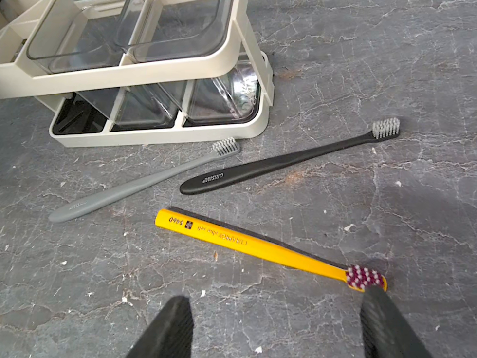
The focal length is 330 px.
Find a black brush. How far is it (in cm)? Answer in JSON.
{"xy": [230, 175], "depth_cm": 27.3}
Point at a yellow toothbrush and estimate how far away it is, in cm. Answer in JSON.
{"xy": [331, 271], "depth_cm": 21.9}
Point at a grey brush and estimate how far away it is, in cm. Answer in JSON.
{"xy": [224, 147], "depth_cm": 28.0}
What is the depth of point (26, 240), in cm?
30.0
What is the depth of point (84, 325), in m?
0.247
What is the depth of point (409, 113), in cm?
26.6
